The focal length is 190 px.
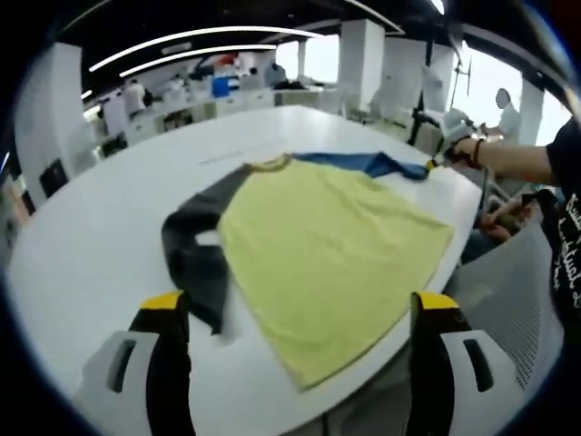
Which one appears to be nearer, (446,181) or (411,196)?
(411,196)

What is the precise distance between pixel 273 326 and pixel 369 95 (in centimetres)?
463.7

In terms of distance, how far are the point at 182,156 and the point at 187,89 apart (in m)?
1.986

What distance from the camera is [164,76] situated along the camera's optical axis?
11.767 ft

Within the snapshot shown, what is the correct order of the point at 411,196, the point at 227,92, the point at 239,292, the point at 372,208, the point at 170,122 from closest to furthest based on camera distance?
the point at 239,292, the point at 372,208, the point at 411,196, the point at 227,92, the point at 170,122

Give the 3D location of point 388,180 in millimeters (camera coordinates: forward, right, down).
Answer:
(425, 218, -82)

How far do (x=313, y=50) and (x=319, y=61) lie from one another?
1.575ft

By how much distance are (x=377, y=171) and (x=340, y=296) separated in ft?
1.126

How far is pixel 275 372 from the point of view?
14.1 cm

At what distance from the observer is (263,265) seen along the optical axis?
0.788 feet

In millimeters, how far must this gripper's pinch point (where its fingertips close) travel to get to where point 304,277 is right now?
109

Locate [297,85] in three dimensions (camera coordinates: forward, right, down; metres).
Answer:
(2.403, -0.004, -1.898)

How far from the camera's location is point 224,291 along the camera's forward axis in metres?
0.200

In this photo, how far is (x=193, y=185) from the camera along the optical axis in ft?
1.273

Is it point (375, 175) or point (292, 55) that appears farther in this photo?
point (292, 55)

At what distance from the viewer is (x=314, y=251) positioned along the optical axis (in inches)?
10.26

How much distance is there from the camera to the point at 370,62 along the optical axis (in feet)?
9.923

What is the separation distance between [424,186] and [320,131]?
0.444 meters

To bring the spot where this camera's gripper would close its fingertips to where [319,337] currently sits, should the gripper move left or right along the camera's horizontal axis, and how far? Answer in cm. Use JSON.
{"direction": "right", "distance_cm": 2.5}

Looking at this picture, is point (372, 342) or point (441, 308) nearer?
point (441, 308)

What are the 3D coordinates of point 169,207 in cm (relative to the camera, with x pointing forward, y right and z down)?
(32.7, -25.8, -1.4)

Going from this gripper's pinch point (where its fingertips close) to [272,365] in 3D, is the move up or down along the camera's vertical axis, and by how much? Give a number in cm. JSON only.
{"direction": "down", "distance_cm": 9.9}

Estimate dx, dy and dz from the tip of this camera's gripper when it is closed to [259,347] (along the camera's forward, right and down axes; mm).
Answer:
(38, -37, 86)

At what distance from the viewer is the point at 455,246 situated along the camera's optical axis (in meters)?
0.263

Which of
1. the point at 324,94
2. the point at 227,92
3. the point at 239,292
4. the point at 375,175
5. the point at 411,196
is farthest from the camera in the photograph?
the point at 324,94

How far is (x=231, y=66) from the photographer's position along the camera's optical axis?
4339 millimetres

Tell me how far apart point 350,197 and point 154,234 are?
1.206 ft
